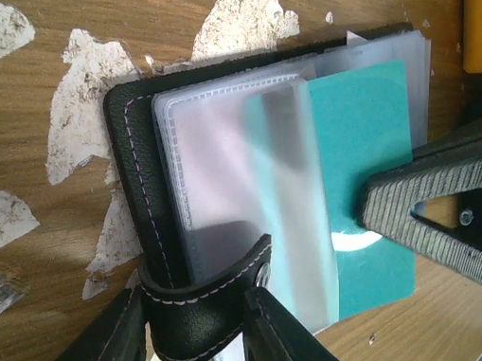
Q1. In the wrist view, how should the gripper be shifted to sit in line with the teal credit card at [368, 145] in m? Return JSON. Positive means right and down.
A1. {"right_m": 0.054, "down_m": -0.032}

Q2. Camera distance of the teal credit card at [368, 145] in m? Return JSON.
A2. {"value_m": 0.114}

